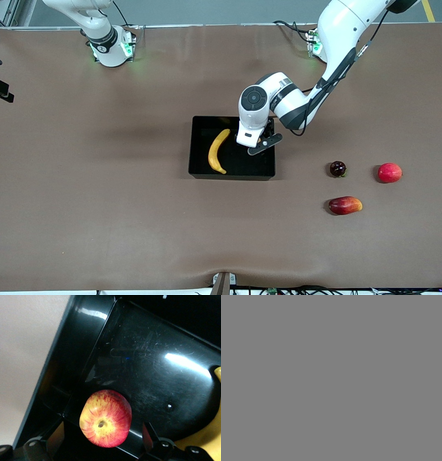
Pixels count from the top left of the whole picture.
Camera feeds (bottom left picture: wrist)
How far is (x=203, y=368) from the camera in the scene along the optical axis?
0.195 meters

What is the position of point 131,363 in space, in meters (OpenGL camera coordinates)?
(0.030, 0.025, -0.207)

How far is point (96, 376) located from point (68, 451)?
0.117 m

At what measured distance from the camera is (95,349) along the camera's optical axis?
21.0 centimetres

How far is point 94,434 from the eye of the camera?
16.1cm

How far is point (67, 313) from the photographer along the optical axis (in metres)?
0.106

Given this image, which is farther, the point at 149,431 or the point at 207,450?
the point at 207,450

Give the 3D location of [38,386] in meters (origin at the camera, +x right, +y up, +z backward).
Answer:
(-0.067, -0.006, -0.122)

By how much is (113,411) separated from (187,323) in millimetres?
145

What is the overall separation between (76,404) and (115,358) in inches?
4.07

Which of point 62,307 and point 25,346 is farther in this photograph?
point 25,346

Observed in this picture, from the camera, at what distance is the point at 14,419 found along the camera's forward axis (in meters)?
0.259

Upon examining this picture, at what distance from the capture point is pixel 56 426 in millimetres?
138

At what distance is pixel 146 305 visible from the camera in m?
0.178

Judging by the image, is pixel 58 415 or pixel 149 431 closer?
pixel 149 431

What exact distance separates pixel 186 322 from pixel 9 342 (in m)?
0.278

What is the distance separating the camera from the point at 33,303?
8.34 inches

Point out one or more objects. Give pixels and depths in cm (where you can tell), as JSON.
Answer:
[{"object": "box floor", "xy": [151, 374], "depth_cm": 20.6}, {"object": "banana", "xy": [218, 371]}]
